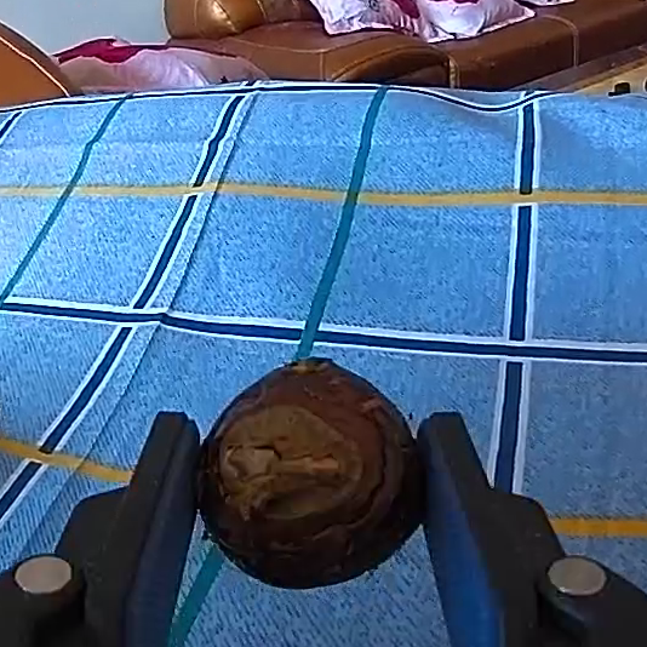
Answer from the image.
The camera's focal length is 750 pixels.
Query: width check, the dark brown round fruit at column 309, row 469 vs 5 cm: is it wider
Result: No.
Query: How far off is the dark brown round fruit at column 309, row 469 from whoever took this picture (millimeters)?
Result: That's 107 mm.
